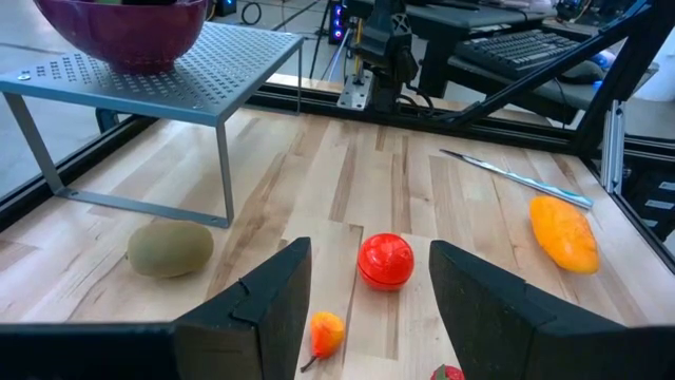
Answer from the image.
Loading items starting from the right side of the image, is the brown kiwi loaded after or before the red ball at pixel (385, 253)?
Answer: After
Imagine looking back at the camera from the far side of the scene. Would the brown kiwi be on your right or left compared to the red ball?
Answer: Right
